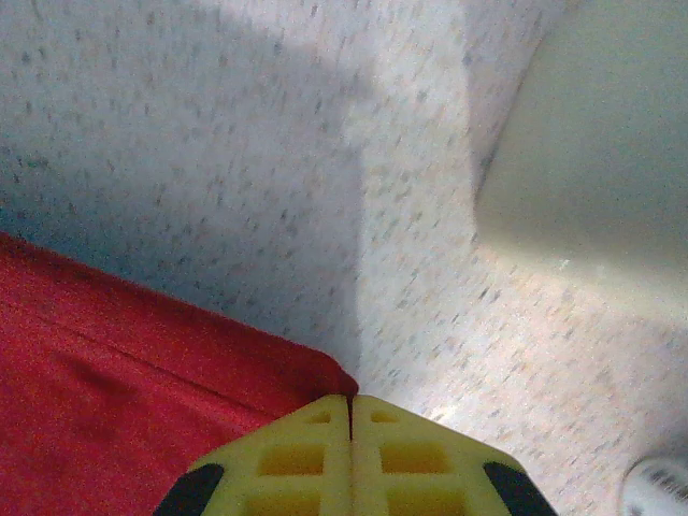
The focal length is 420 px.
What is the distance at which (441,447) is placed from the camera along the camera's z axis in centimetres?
6.9

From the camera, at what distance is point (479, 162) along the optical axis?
0.623 ft

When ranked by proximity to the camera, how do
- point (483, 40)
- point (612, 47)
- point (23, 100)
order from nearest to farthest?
point (612, 47) < point (23, 100) < point (483, 40)

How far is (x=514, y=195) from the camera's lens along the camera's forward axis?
15.3cm

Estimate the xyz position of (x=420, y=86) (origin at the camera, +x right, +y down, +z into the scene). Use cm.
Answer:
(3.3, -7.6, 18.2)

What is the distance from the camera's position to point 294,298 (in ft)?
0.605

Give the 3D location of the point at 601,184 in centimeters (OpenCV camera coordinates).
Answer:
(6.6, -2.0, 10.8)

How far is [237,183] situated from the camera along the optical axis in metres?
0.175

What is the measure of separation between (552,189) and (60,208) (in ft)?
0.591

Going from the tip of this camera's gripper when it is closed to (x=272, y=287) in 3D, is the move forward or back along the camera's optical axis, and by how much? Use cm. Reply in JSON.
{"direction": "forward", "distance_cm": 8.9}

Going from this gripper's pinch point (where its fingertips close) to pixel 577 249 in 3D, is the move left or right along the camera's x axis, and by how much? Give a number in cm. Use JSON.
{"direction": "right", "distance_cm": 6.4}

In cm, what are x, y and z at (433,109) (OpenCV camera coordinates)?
(3.9, -6.7, 18.4)

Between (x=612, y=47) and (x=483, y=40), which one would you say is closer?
(x=612, y=47)

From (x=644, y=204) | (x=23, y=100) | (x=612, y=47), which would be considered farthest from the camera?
(x=23, y=100)

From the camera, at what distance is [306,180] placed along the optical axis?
17.9 centimetres

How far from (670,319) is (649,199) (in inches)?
6.55

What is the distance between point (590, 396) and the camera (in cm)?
21.6

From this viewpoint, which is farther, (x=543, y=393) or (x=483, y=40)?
(x=543, y=393)

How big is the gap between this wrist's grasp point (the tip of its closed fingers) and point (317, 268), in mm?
98

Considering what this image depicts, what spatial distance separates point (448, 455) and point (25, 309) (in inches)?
6.11

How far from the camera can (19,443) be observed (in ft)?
0.557

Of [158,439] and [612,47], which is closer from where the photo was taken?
[612,47]

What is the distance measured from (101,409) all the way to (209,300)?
0.062 meters

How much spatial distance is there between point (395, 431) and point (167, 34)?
0.169 m

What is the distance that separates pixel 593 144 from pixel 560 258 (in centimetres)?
3.5

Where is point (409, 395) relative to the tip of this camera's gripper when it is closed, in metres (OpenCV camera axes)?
(0.029, 0.028, 0.106)

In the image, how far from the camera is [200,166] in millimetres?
171
